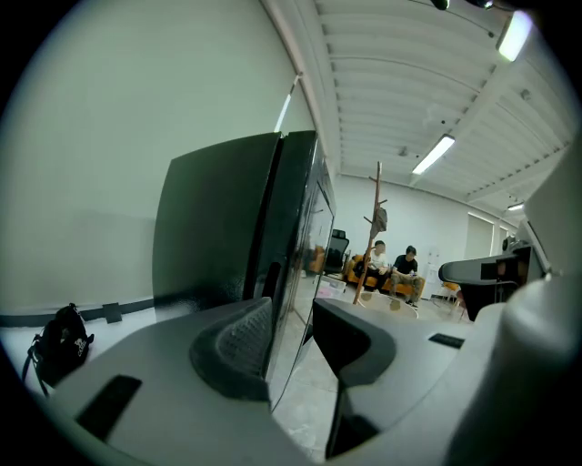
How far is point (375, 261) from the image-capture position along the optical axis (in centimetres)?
263.7

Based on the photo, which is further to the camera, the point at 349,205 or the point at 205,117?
the point at 349,205

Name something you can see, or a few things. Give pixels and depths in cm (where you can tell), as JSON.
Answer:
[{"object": "black fridge", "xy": [223, 219], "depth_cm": 17.3}, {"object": "glass door", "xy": [305, 228]}]

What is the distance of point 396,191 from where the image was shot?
3.023m

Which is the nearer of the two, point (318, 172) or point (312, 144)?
point (312, 144)

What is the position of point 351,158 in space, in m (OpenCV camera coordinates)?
(1.422, -1.766, 2.987)

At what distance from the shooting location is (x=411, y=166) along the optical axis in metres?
2.348

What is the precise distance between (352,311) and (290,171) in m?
0.140

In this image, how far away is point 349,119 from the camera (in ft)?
5.994

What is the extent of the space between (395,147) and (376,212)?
2208 millimetres

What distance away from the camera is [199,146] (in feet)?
1.684

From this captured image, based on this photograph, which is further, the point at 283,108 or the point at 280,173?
the point at 283,108

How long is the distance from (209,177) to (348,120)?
104.94 inches

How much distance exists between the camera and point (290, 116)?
114.2cm

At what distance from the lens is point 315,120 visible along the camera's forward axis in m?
1.671

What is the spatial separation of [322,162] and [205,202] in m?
0.184

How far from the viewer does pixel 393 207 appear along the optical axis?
9.919 ft

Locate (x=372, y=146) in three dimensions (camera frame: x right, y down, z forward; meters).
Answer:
(1.592, -1.712, 2.284)
